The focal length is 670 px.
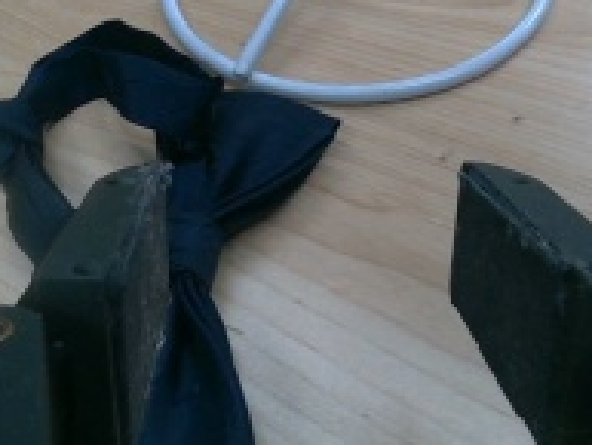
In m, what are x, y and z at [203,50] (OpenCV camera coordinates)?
(-0.030, -0.055, 0.209)

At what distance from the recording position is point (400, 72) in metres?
0.204

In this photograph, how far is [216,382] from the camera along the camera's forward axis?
140 millimetres

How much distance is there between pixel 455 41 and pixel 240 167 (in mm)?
87

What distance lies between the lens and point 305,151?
0.580 feet

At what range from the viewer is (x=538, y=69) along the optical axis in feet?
0.660

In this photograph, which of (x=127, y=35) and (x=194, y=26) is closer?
(x=127, y=35)

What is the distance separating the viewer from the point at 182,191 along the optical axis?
0.162 metres

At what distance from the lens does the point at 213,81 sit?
16.6 centimetres

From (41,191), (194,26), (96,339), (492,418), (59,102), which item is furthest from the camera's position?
(194,26)

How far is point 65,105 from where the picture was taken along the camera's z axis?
20.0 centimetres

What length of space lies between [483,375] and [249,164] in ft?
0.247

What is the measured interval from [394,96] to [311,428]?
0.098 m

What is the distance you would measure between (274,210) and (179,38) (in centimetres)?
7.7

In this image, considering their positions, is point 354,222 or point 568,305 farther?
point 354,222

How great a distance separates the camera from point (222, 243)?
17.2cm

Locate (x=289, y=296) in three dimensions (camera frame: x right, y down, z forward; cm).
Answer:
(-0.2, 1.8, 16.5)

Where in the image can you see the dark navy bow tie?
(179, 274)
